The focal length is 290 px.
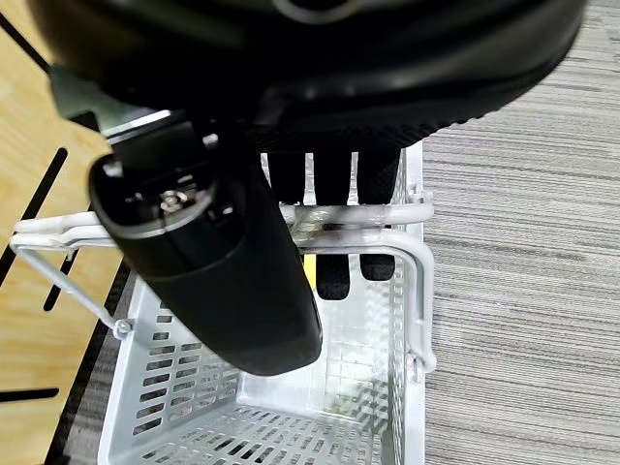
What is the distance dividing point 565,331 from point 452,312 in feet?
0.631

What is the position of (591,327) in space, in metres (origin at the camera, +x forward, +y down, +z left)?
(0.518, 0.154, -0.504)

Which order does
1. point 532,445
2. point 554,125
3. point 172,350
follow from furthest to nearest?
point 554,125 > point 532,445 > point 172,350

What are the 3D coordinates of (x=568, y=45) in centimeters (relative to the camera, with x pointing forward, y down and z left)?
(5.2, -3.6, -4.7)

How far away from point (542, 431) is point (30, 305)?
2.619ft

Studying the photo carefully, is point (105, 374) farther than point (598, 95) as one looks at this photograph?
No

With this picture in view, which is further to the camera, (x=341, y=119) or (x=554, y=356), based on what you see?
(x=554, y=356)

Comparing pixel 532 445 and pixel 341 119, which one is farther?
pixel 532 445

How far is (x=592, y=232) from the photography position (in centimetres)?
58.6

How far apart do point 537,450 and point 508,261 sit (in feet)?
1.043

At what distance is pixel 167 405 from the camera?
0.999ft

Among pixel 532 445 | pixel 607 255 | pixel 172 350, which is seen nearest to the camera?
pixel 172 350

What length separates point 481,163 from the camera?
66.9cm

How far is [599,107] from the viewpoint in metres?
0.708

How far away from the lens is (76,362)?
1.609 ft

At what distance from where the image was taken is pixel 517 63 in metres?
0.047

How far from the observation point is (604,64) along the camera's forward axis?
2.493ft

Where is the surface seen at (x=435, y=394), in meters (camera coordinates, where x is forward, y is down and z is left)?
(0.495, 0.258, -0.214)

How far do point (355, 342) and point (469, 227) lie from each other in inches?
14.37

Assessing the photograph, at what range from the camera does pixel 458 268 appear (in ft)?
1.892

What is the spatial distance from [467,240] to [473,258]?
38mm

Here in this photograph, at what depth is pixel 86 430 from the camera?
51.1cm

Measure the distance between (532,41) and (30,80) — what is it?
0.560 metres
